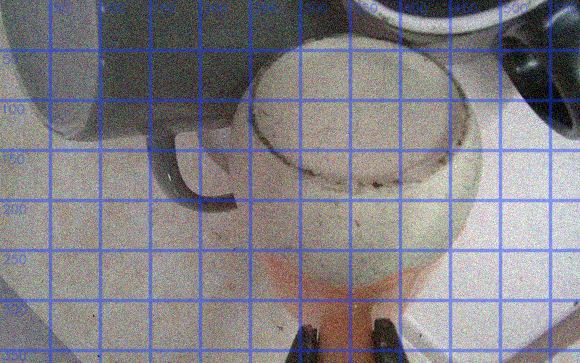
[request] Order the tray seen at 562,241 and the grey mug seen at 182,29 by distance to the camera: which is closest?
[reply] the grey mug
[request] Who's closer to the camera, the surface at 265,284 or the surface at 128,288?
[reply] the surface at 265,284
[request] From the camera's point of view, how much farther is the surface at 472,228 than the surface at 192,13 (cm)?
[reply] 6.8 cm
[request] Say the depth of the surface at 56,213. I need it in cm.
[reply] 36.9 cm
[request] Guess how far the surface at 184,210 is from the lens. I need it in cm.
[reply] 27.8 cm
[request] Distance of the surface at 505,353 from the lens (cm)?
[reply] 17.4 cm
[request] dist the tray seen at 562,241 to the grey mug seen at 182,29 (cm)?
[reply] 19.9 cm
